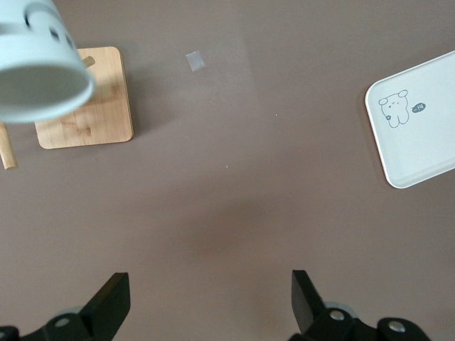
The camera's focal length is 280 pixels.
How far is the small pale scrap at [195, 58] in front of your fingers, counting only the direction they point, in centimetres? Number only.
34

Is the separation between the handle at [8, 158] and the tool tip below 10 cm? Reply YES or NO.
NO

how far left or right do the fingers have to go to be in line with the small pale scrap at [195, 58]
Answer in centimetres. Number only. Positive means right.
-5

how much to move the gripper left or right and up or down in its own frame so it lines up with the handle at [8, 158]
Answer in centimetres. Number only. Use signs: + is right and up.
[-19, 7]

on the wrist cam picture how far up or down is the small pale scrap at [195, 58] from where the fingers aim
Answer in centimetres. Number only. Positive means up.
23

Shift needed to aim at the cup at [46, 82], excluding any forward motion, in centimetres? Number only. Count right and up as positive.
[-15, 14]

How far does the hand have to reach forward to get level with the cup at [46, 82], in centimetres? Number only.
9

